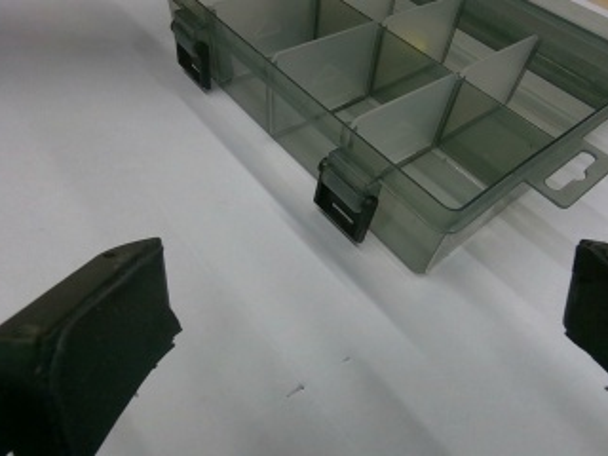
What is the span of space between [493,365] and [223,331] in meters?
0.093

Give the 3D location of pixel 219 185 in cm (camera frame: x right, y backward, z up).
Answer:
(-3.6, -17.9, 1.8)

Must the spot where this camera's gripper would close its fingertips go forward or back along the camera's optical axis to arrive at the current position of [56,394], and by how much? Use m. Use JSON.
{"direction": "back", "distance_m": 0.052}

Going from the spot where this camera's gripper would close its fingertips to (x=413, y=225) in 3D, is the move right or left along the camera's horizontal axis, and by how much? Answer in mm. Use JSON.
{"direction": "right", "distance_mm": 21}

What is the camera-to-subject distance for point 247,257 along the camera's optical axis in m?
0.158

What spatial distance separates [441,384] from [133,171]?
0.148 metres

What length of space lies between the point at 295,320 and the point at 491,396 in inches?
2.74

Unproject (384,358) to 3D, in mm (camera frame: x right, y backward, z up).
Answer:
(27, -137, -44)

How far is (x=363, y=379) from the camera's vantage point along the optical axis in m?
0.133

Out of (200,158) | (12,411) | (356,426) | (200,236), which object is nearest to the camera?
(12,411)

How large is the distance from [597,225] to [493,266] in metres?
0.062

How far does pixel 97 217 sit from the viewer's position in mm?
166

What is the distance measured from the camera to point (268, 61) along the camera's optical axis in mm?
163

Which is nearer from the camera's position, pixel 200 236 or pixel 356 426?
pixel 356 426

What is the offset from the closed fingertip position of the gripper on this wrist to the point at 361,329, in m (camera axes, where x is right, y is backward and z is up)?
(0.004, -0.032, -0.029)

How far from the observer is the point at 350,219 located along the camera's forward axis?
15.5 centimetres

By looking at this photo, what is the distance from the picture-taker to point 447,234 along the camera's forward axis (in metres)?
0.132

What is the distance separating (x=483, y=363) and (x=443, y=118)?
107 millimetres

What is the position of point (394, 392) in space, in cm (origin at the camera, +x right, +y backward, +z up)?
(2.9, -13.1, -5.3)

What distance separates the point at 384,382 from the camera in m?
0.133

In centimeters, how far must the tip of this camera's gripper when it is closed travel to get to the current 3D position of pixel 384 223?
4.5

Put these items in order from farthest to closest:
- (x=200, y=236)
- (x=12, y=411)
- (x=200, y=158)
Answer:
(x=200, y=158) → (x=200, y=236) → (x=12, y=411)

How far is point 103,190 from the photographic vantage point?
17.4 cm

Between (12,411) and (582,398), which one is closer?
(12,411)

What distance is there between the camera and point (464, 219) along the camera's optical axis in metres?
0.129

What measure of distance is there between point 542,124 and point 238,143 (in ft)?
0.548

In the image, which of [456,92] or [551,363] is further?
[456,92]
